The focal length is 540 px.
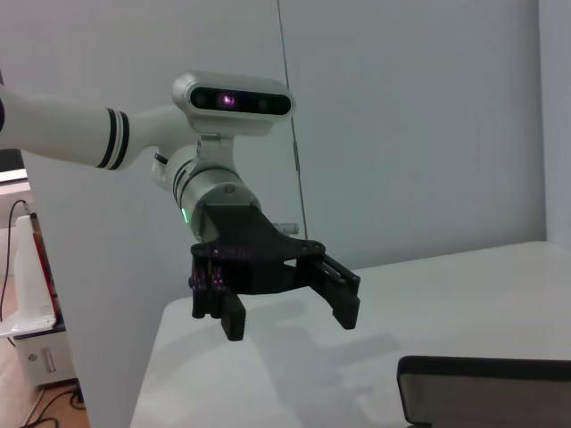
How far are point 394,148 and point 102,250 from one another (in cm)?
46.4

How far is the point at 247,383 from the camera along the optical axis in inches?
21.82

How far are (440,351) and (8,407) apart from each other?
1.84 m

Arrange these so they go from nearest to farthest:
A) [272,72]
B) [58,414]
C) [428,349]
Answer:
[428,349]
[272,72]
[58,414]

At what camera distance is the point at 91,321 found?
831mm

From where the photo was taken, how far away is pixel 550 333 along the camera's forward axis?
595mm

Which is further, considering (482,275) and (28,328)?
(28,328)

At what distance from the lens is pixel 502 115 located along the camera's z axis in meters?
0.83

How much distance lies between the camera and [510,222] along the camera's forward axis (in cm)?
87.3

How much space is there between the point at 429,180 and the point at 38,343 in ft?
5.42

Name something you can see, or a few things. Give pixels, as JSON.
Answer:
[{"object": "case", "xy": [485, 387]}]

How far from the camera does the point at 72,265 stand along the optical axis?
2.647 feet

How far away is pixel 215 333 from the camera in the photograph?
68.0 cm

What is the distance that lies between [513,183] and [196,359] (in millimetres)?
558

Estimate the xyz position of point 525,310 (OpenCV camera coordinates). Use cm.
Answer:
(28.2, 11.5, 65.8)

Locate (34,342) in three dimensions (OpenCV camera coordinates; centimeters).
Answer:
(-91.6, 45.4, 194.3)

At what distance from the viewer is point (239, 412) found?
0.51 m

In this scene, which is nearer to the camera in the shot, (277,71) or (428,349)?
(428,349)
